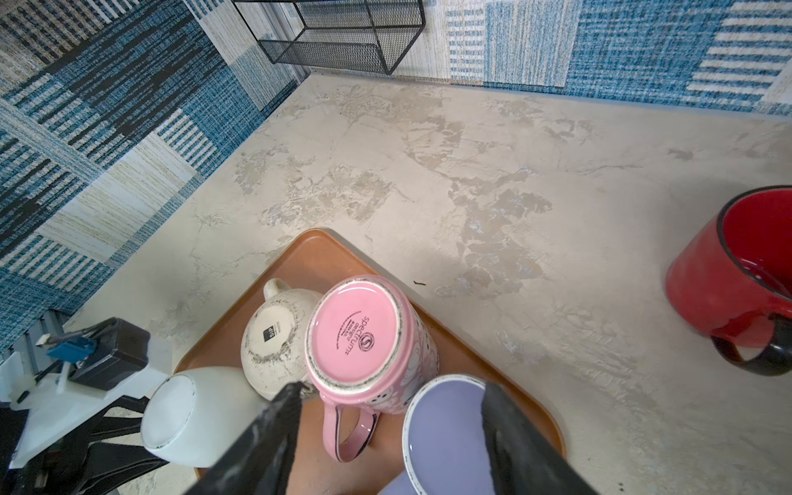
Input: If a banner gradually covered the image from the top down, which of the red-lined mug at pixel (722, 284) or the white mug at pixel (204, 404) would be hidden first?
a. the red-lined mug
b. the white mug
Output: a
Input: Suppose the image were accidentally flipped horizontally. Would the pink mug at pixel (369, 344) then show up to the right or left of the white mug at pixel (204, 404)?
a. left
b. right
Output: a
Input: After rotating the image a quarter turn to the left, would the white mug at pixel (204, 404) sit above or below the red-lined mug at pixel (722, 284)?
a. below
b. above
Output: a
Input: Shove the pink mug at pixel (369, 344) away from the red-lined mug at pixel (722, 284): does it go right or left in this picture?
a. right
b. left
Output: b
